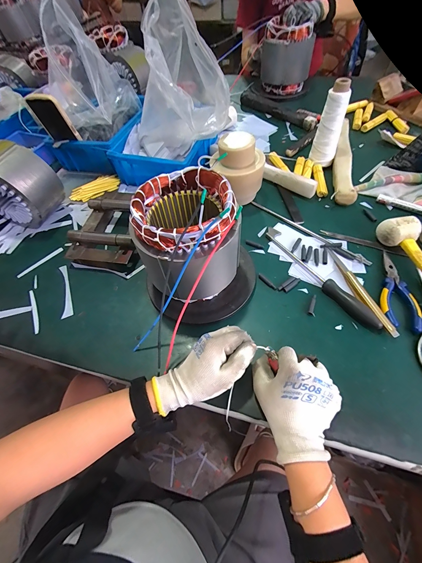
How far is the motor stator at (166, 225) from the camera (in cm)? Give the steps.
Edges: (192, 167), (192, 302)
Real size parallel to the image plane ≈ 20.1 cm
Size in the image = 302 − 167 = 135 px
Focal length ≈ 250 px
Distance from the camera = focal length × real size / size in the image = 250 × 20.1 / 135 = 37.2 cm
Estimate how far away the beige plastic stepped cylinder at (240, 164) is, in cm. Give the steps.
Edges: (219, 138), (259, 190)
Real size parallel to the image plane ≈ 13.7 cm
Size in the image = √((259 − 219)² + (190 − 138)²) = 66 px
Distance from the camera = focal length × real size / size in the image = 250 × 13.7 / 66 = 51.9 cm
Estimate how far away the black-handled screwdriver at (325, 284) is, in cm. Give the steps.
Edges: (266, 232), (380, 331)
Real size parallel to the image plane ≈ 27.1 cm
Size in the image = √((380 − 266)² + (331 − 232)²) = 151 px
Distance from the camera = focal length × real size / size in the image = 250 × 27.1 / 151 = 44.9 cm
